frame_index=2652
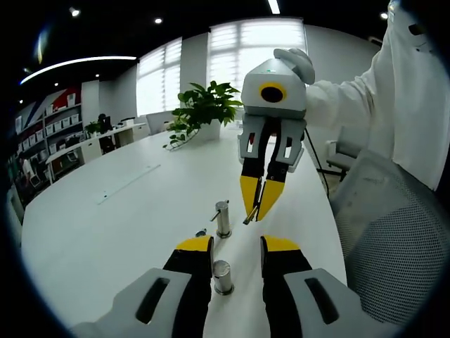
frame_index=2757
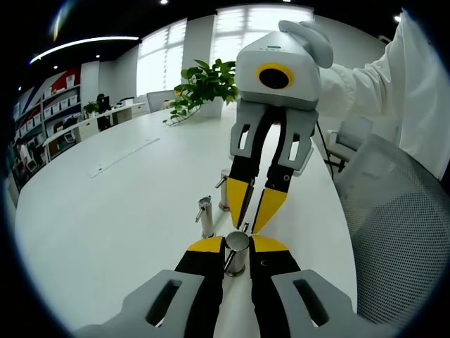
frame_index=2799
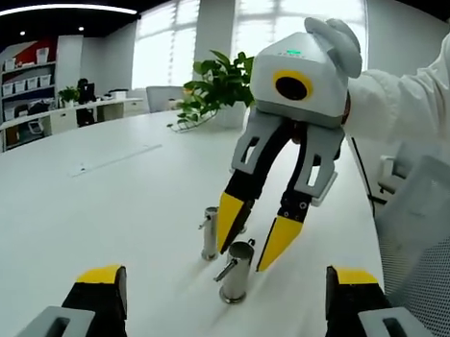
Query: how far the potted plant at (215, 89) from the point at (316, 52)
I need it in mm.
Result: 772
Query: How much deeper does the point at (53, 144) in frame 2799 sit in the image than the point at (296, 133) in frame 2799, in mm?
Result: 389
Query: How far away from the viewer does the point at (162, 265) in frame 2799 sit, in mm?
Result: 192
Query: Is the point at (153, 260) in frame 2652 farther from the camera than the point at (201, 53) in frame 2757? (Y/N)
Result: N
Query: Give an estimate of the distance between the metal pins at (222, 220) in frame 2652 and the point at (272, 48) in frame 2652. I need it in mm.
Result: 2736
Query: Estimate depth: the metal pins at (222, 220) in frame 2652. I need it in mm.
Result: 220
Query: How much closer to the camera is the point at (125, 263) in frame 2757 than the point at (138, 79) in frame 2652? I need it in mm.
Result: 2984
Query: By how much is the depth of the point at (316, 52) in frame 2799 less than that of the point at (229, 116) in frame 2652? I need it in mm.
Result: 728
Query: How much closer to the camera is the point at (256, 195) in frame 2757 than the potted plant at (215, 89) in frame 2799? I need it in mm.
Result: 563
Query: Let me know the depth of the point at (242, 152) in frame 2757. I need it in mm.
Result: 137
